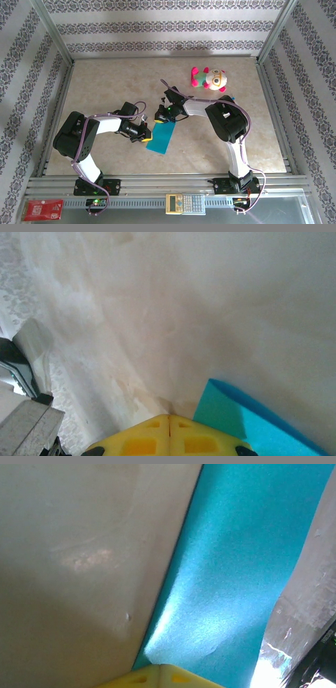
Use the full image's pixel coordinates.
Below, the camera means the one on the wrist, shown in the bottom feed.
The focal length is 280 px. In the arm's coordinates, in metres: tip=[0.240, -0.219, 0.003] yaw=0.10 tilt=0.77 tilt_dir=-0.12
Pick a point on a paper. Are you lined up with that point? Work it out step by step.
Paper: at (249, 548)
Where the gripper would land if lowered straight down: (156, 678)
Gap right in the image ≈ 0.043 m
Gap up in the image ≈ 0.035 m
Image right, in the arm's axes = (cos(yaw), sin(yaw)) = (cos(0.10), sin(0.10)) = (0.995, 0.100)
Image up, in the arm's axes = (-sin(yaw), cos(yaw)) = (-0.100, 0.995)
Move = gap right × image right + gap up × image up = 0.043 × (0.995, 0.100) + 0.035 × (-0.100, 0.995) = (0.039, 0.039) m
Target = tip + move = (0.240, -0.219) + (0.039, 0.039) = (0.279, -0.180) m
Distance to move = √(0.039² + 0.039²) = 0.055 m
Lined up (within 0.02 m)? 0.055 ≥ 0.02, so no
